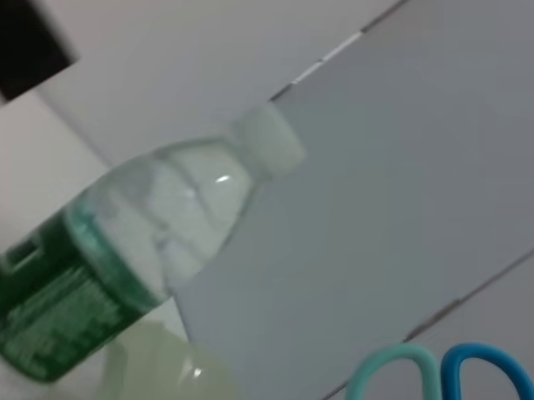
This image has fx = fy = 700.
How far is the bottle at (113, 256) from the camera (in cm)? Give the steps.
Physical size ≈ 5.7 cm
Edge pixels: (72, 201), (152, 308)
Size in the image = √((152 − 72)² + (308 − 201)²) = 134 px
Distance from the camera = focal length × physical size ÷ size in the image = 700 × 5.7 ÷ 134 = 29.8 cm
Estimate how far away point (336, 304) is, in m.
0.58
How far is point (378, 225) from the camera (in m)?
0.61
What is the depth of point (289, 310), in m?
0.61
